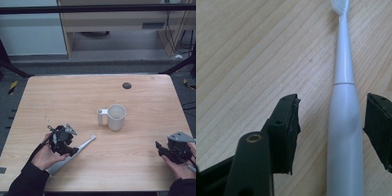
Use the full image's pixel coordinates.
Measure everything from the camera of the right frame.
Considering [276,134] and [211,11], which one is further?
[211,11]

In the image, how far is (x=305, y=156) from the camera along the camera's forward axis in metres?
0.14

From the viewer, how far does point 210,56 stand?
0.16 metres

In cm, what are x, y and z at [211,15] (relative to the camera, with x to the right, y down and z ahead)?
(-7.3, -7.3, 16.5)

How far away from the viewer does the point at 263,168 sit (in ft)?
0.19

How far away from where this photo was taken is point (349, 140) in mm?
116

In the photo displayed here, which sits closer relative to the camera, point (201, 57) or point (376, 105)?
point (376, 105)

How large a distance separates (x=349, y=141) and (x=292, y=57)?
0.266 ft

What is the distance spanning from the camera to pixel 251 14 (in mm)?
160

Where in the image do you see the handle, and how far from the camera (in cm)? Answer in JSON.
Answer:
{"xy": [344, 126], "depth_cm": 11.8}

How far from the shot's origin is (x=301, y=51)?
0.15 meters

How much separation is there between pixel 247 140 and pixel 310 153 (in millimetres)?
77

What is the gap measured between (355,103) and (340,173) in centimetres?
4.8

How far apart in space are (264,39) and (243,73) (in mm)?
33

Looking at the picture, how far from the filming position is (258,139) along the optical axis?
0.07m

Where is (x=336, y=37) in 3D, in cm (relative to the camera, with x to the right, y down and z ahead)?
(3.6, -5.2, 14.8)

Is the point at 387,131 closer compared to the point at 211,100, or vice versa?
the point at 387,131

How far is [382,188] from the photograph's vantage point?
0.411ft
